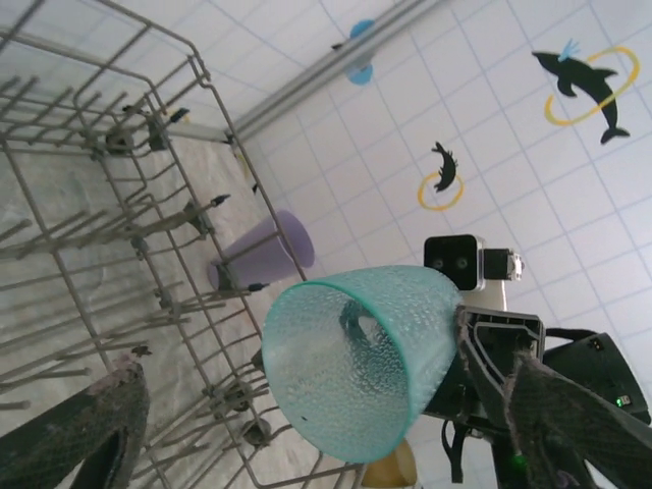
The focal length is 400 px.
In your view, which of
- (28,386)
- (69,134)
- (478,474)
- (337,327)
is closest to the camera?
(337,327)

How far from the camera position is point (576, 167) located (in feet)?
2.06

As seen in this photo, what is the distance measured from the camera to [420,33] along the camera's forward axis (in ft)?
2.21

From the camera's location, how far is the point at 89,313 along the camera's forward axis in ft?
1.22

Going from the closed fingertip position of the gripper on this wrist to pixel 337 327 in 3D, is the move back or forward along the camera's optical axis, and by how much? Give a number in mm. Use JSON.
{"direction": "forward", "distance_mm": 121}

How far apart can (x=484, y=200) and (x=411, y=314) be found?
1.902 feet

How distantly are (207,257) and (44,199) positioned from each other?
210 millimetres

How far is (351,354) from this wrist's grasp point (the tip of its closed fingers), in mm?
128

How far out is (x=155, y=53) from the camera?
494 millimetres

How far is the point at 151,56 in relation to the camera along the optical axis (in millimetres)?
494

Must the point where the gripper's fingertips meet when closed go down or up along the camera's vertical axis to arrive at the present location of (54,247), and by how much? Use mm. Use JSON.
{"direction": "up", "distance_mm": 32}

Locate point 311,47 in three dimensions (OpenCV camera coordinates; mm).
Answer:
(-22, -328, 654)

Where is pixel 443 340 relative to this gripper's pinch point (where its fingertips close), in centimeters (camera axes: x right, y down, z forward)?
(5.2, 0.9, 8.2)

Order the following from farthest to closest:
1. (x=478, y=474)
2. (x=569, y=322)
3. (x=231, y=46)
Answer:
(x=478, y=474), (x=569, y=322), (x=231, y=46)

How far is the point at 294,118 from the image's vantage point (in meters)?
0.77

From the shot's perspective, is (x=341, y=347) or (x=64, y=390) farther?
(x=64, y=390)

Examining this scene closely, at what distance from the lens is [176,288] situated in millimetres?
479

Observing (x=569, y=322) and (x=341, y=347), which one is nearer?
(x=341, y=347)

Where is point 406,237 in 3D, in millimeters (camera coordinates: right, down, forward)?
(151, -16, 736)

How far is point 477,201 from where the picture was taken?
0.69 m

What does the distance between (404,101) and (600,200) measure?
0.35 meters

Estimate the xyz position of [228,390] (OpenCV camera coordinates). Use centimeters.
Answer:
(-11.1, 16.7, 46.0)

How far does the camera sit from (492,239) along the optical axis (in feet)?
2.25

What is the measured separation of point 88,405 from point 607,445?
0.09 m

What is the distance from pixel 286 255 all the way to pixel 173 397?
19.5 cm

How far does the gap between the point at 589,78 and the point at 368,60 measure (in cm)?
35.1

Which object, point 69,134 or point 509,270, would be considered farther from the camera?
point 69,134
